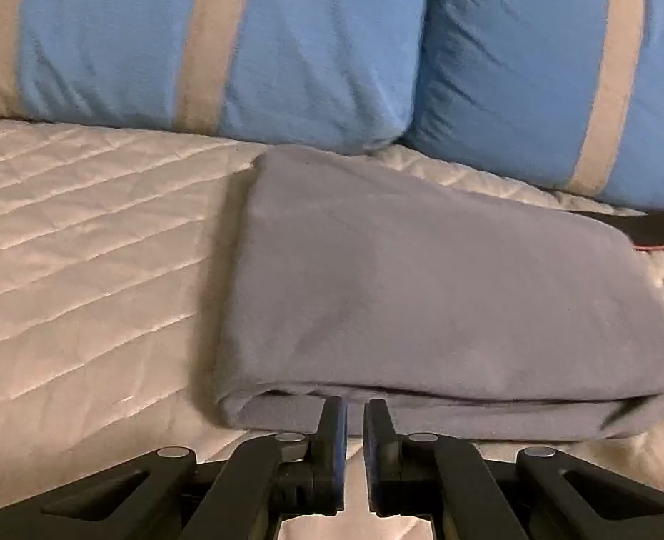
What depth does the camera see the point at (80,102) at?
Somewhere near 43.9 centimetres.
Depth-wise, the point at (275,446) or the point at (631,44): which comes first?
The point at (275,446) is nearer.
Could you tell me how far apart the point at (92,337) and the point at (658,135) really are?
roughly 56.3 centimetres
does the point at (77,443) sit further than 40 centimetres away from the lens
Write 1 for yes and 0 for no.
0
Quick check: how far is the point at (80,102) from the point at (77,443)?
Somewhere around 36.4 centimetres.
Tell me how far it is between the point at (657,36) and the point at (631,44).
Estimated: 3.9 centimetres.
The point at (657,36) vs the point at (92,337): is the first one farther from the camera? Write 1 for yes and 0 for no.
1
